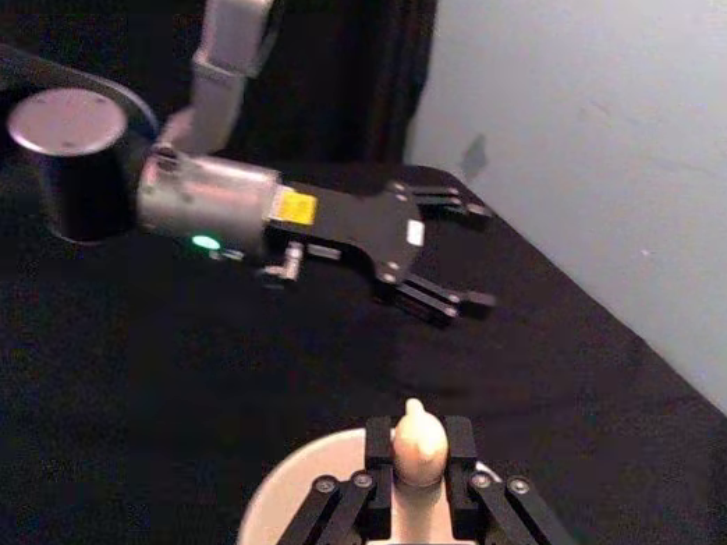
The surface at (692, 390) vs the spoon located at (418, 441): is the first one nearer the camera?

No

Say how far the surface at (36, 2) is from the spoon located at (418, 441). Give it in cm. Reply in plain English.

My estimate is 84.1 cm.

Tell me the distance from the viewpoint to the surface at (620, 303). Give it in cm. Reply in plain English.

I'd say 54.9 cm.

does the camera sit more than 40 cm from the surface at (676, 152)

Yes

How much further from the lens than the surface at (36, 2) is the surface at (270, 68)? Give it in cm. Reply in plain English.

14.9 cm behind.

